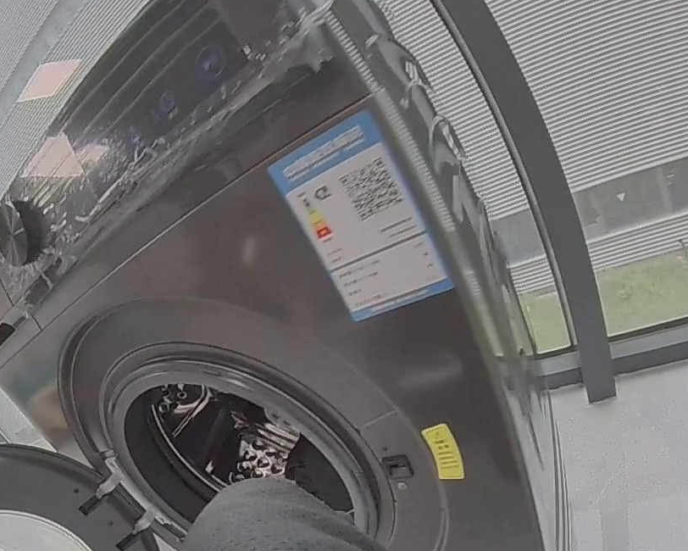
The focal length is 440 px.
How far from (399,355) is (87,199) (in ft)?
0.81

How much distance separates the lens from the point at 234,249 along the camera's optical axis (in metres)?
0.29

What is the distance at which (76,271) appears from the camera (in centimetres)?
33.4

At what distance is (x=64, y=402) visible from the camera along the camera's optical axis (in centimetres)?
43.7

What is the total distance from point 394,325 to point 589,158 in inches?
34.01

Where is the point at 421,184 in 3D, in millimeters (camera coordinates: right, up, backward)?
(43, 50, -255)

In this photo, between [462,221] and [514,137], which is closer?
[462,221]

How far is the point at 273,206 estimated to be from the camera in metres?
0.27

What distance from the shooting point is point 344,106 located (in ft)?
0.79

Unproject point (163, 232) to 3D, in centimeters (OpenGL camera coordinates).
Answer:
(-12.3, 3.5, -29.9)

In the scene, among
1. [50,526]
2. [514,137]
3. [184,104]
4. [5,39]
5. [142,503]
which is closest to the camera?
[184,104]

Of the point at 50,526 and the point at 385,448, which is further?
the point at 50,526

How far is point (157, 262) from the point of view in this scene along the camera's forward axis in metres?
0.31

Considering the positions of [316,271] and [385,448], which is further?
[385,448]

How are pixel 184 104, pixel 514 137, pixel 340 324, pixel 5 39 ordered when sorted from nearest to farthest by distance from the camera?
pixel 184 104 < pixel 340 324 < pixel 514 137 < pixel 5 39

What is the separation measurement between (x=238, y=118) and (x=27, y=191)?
0.20 m

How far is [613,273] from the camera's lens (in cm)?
100.3

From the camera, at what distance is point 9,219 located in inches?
12.40

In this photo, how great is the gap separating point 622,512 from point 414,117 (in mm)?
747

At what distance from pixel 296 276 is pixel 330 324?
3.9cm

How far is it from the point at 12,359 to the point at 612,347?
3.894ft

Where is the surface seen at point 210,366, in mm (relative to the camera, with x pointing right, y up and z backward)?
(-111, -74, -354)

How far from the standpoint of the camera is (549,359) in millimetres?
1080
